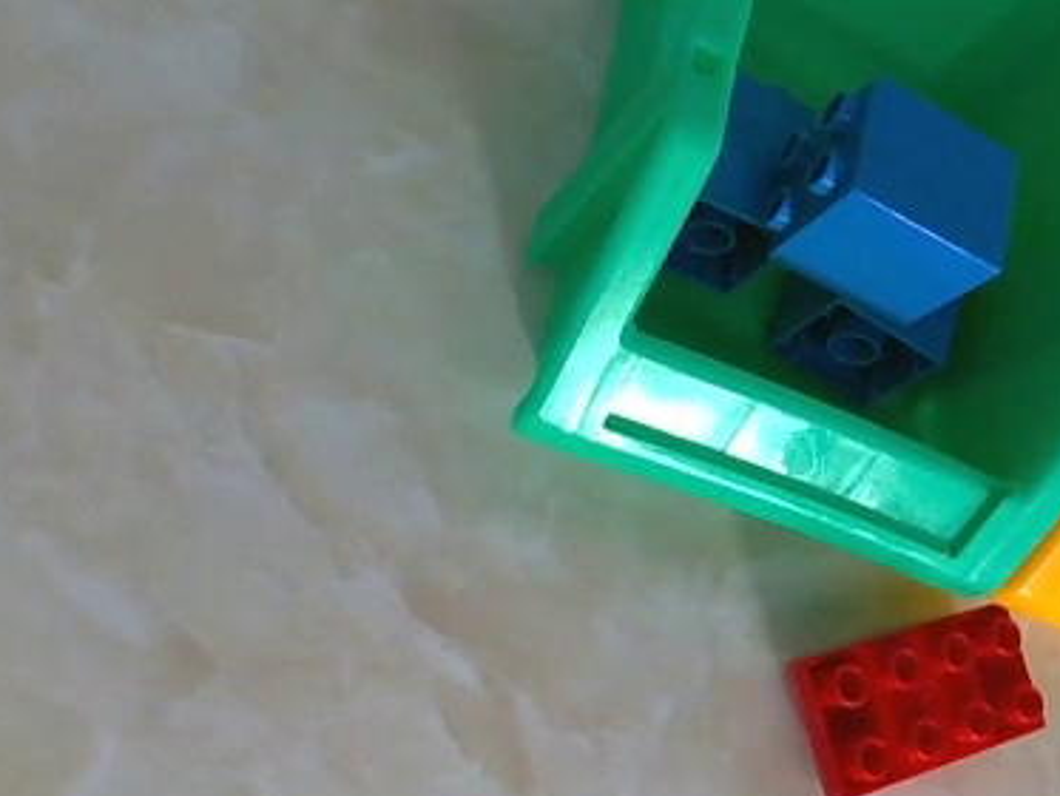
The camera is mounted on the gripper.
### how wide would u say the red brick at pixel (916, 700) is
3.0 centimeters

### What's the depth of the red brick at pixel (916, 700) in this frame?
25.3 centimeters

